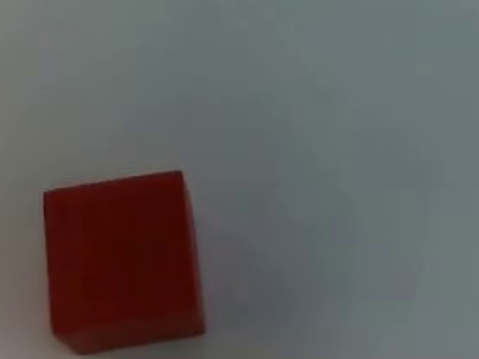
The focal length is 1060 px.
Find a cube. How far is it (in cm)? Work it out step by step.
Location: (124, 260)
Edge pixels: (109, 181), (133, 345)
Size in pixels = √((133 - 109)² + (345 - 181)²) = 166 px
Physical size ≈ 6.1 cm
Depth = focal length × physical size / size in pixels = 1060 × 6.1 / 166 = 39.0 cm
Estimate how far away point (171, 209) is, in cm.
36.4
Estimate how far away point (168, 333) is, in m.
0.379
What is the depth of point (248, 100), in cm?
43.4
